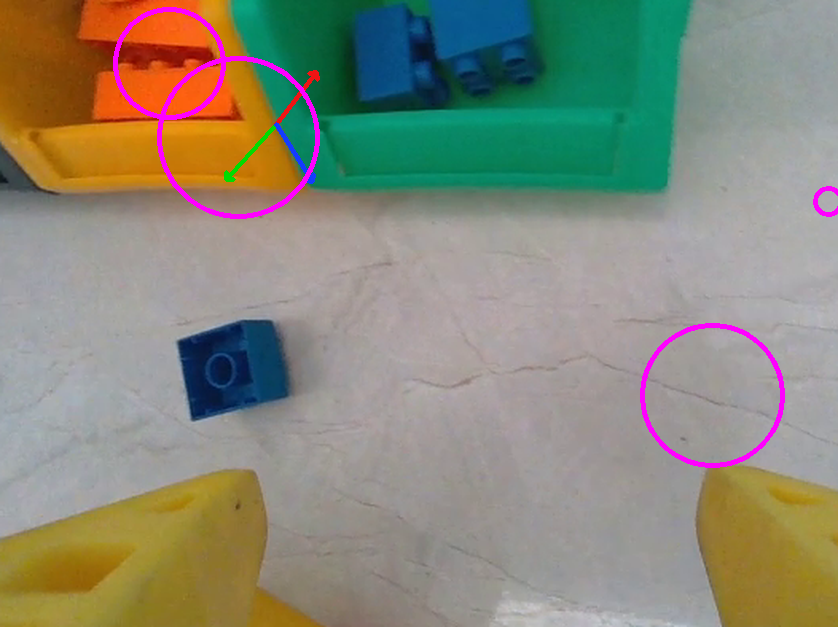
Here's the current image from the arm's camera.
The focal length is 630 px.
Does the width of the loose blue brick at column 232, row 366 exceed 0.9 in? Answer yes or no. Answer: Yes
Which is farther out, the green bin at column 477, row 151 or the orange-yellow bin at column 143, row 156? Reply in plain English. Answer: The orange-yellow bin is further.
